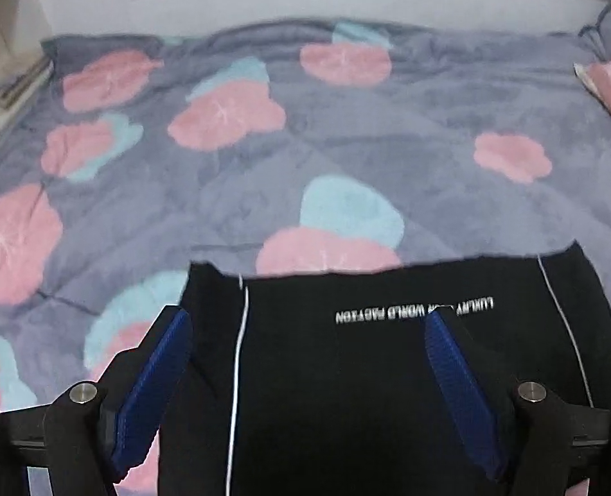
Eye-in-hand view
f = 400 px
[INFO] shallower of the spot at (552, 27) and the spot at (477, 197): the spot at (477, 197)
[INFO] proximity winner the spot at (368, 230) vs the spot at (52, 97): the spot at (368, 230)
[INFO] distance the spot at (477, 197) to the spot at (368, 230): 0.196 m
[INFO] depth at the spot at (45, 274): 0.560 m
